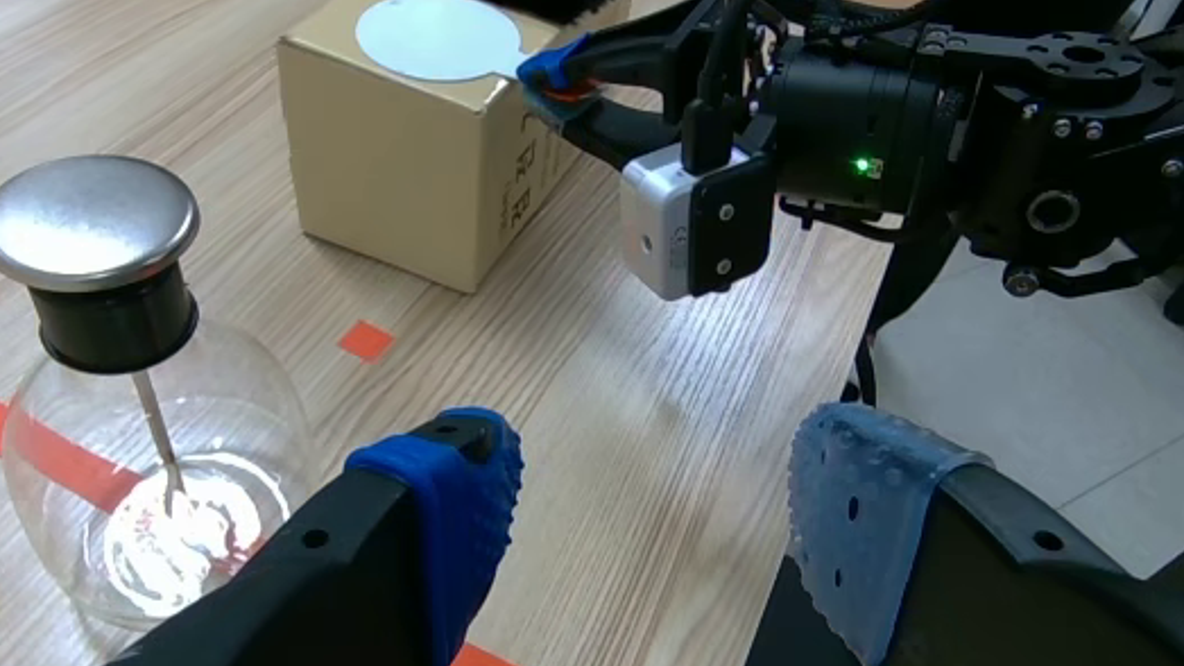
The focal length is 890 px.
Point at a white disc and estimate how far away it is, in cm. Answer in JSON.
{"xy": [429, 35], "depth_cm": 37.8}
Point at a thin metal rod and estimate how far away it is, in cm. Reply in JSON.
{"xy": [141, 379], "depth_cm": 24.4}
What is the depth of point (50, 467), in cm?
25.3
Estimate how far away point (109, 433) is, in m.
0.250
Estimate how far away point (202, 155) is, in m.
0.470
